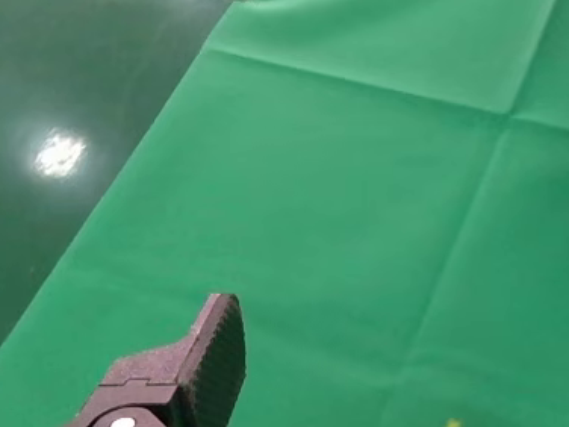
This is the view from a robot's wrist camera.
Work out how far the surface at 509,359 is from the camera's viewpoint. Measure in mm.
472 mm

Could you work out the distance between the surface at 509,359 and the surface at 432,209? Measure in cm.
14.7 cm

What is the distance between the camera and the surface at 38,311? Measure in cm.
59.2 cm

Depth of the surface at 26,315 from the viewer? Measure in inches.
23.3 in

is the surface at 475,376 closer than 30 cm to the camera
no

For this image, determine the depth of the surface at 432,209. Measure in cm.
55.6 cm

